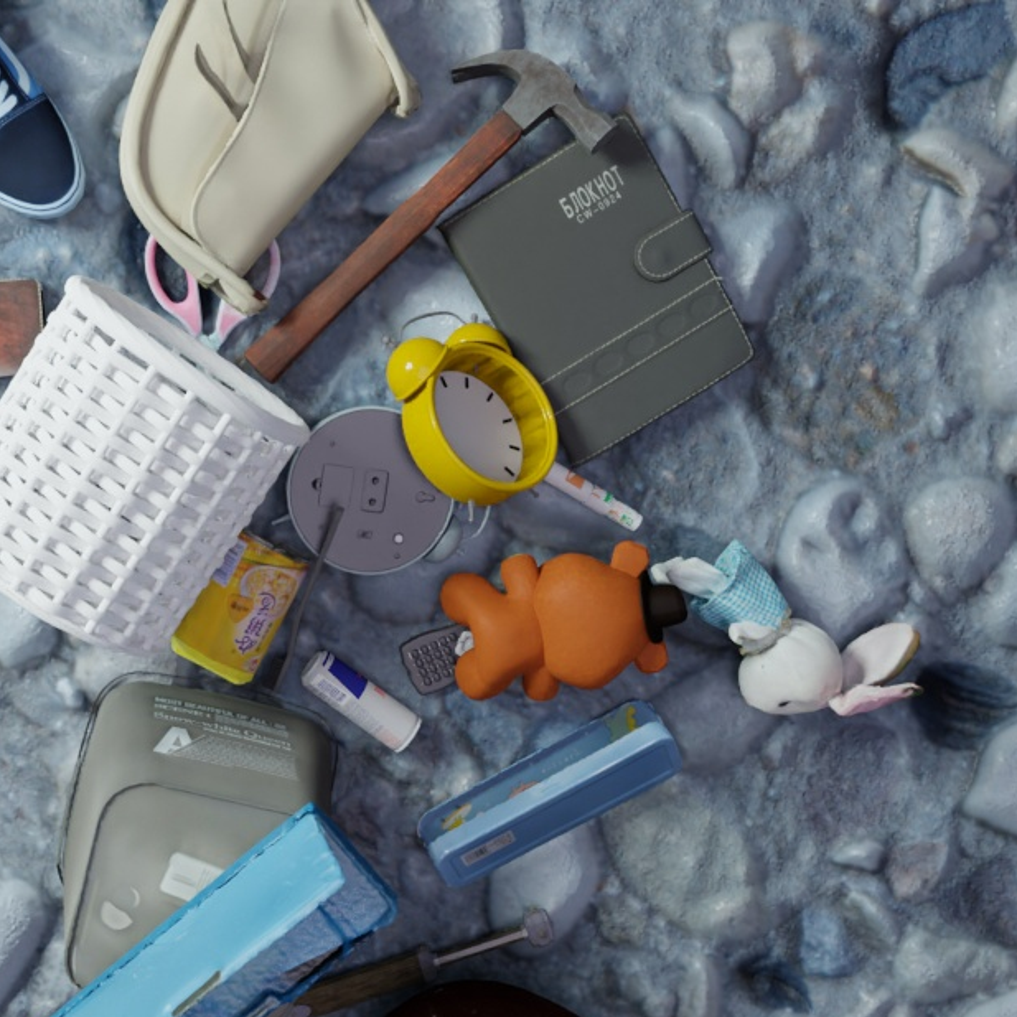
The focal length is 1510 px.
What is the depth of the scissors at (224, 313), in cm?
110.5
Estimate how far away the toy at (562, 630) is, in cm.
110.8
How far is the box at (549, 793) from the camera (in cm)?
117.4
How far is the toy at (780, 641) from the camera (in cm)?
113.4
